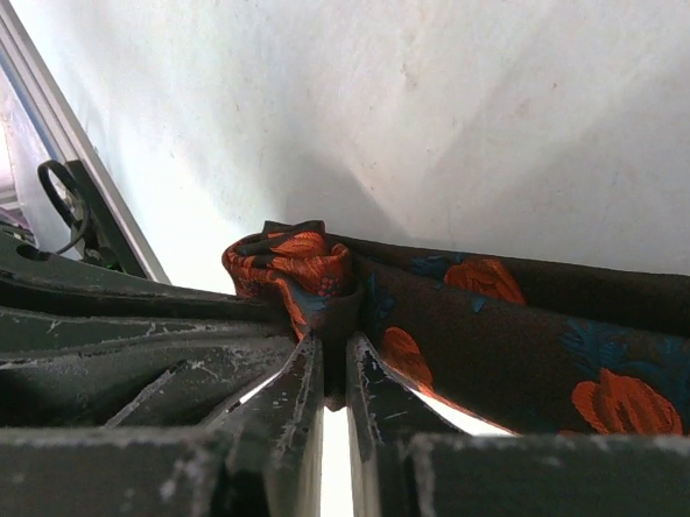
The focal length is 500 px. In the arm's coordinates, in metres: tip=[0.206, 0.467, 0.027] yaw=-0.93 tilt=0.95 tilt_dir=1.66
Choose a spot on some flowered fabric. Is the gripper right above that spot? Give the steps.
Flowered fabric: at (557, 348)
Where the gripper would land: (378, 320)
Error right in the picture ≈ 0.063 m
Error up in the picture ≈ 0.026 m (measured in the arm's xy plane; from this camera angle, the point appears below the landing spot)
Picture right, in the arm's axes = (cos(yaw), sin(yaw)) = (cos(-0.93), sin(-0.93)) = (0.598, -0.802)
Picture up, in the arm's axes = (-sin(yaw), cos(yaw)) = (0.802, 0.598)
Move = error right · picture right + error up · picture up = 0.063 · (0.598, -0.802) + 0.026 · (0.802, 0.598) = (0.059, -0.035) m
Target = tip + move = (0.206, 0.467) + (0.059, -0.035) = (0.265, 0.432) m
Distance to move = √(0.059² + (-0.035)²) = 0.069 m
Lined up (within 0.02 m)? 0.069 ≥ 0.02, so no
